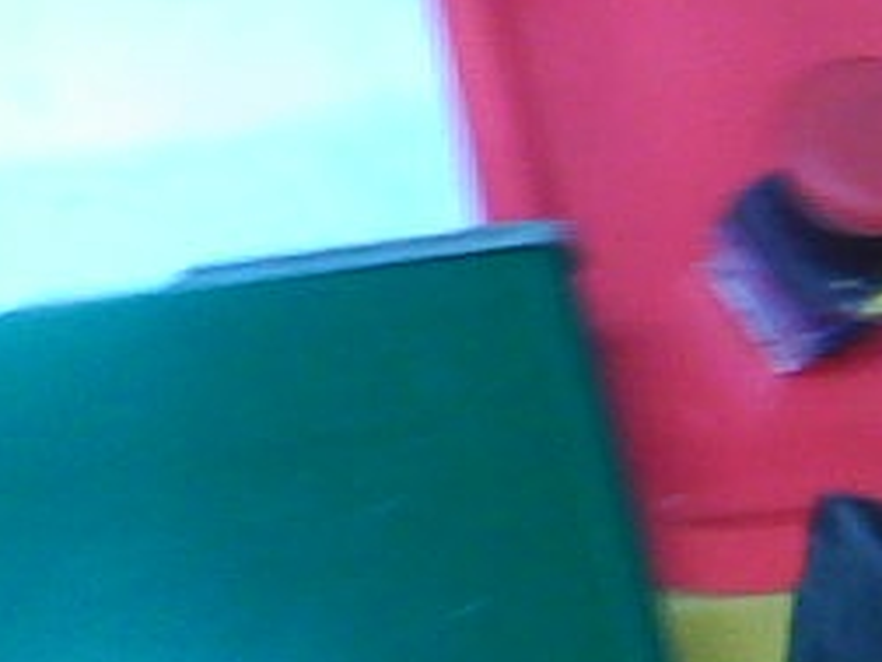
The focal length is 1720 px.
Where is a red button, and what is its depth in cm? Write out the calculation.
Pixel: (876, 141)
Edges: (876, 57), (876, 232)
Size in pixels = 232 - 57 = 175 px
Real size ≈ 3.6 cm
Distance from the camera = focal length · real size / size in pixels = 1720 · 3.6 / 175 = 35.4 cm
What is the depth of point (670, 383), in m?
0.390
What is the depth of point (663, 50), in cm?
43.3
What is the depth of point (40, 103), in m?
0.434
